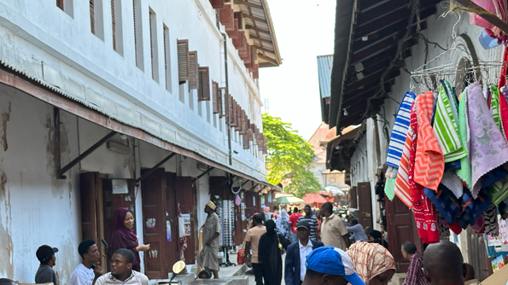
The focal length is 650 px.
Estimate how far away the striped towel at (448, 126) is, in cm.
307.8
